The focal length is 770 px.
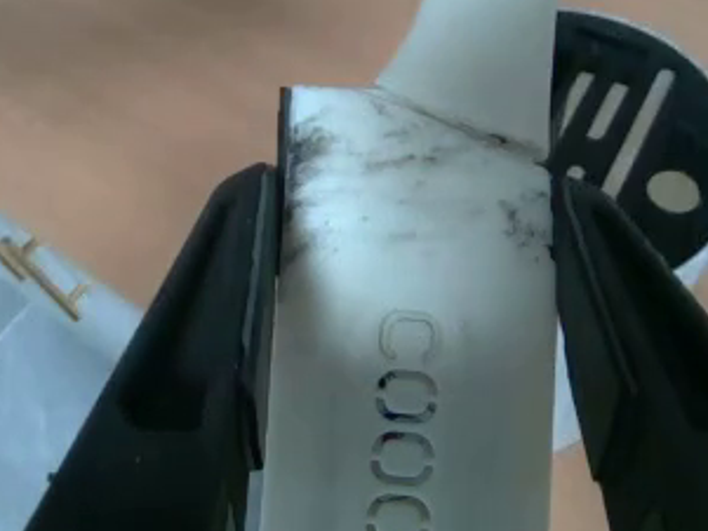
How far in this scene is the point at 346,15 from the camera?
67.1 cm

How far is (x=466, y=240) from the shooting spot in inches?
5.13

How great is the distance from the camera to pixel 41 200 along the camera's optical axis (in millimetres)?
587

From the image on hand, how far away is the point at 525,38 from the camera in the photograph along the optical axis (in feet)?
0.456

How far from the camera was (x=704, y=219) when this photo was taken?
298 mm

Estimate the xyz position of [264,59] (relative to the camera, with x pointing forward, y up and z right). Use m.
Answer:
(0.648, 0.176, -0.077)

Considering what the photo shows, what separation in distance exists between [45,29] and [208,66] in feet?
0.569

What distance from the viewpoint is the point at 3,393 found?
55.63 inches

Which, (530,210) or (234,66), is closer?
(530,210)

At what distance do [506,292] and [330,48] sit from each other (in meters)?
0.558

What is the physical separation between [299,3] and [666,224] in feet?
1.562

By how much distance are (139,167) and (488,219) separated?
50.5cm

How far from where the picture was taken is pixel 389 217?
13.1 cm

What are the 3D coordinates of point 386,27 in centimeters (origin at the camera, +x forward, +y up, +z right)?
(65.4, 20.7, 2.8)

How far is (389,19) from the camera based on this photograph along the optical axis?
2.169 feet

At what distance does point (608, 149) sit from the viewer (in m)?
0.317

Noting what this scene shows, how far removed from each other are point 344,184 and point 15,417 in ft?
4.681

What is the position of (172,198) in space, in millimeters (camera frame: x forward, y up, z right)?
(576, 51, -136)

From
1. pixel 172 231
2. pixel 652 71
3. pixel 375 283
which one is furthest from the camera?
pixel 172 231

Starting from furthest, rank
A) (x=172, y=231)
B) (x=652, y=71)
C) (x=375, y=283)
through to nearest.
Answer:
(x=172, y=231) > (x=652, y=71) > (x=375, y=283)

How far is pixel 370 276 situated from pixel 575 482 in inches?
13.42

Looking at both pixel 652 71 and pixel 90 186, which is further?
pixel 90 186

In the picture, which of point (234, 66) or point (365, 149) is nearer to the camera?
point (365, 149)
